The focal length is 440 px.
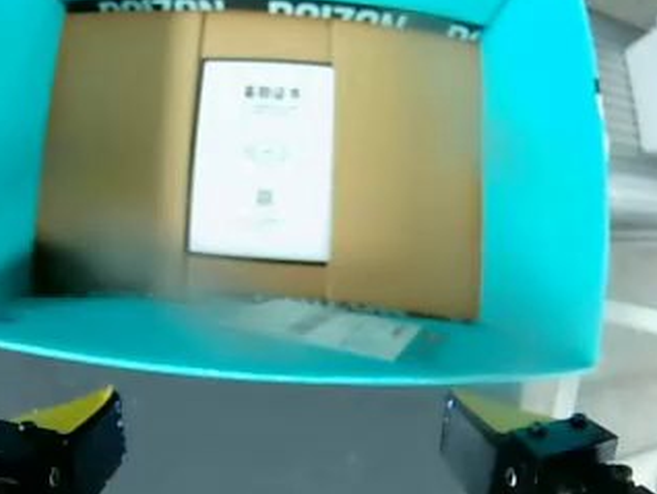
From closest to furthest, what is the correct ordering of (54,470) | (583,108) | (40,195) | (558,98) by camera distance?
1. (54,470)
2. (583,108)
3. (558,98)
4. (40,195)

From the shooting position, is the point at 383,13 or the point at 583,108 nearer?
the point at 583,108

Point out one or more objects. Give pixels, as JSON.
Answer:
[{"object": "teal cardboard box", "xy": [244, 315]}]

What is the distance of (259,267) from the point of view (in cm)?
34.2

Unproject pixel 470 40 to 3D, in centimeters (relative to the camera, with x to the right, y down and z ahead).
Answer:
(13.2, -18.6, 35.4)

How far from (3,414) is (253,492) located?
0.842ft

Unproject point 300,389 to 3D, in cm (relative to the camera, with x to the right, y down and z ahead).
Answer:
(-2.2, 11.8, 34.9)

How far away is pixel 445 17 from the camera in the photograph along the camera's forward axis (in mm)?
330

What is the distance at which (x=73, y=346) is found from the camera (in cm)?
19.0

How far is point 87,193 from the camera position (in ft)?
1.061

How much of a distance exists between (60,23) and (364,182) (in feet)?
1.031

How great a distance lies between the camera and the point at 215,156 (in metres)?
0.337

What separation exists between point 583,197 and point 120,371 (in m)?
0.371

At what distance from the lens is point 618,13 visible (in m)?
0.380

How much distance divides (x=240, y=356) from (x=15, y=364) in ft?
0.901

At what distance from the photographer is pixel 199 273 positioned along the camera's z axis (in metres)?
0.337

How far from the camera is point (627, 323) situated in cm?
44.3

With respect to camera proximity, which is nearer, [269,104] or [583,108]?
[583,108]
